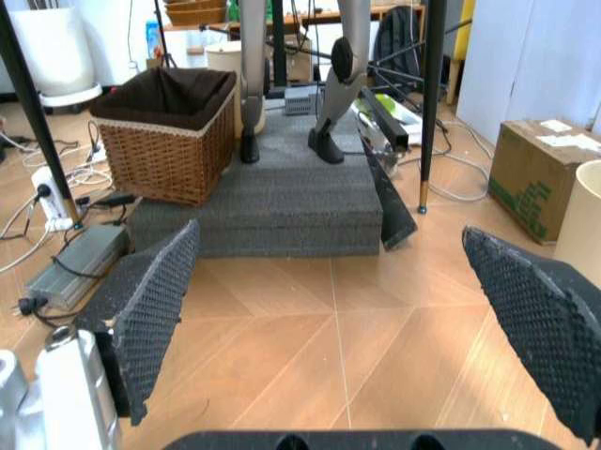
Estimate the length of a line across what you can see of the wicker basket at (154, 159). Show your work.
Actual size: about 42.0 cm
Edge pixels: (110, 168), (234, 144)
Apparent size = sqrt((234 - 110)^2 + (168 - 144)^2) = 126 px
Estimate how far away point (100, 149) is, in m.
1.601
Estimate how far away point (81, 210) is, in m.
1.168
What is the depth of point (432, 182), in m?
1.212
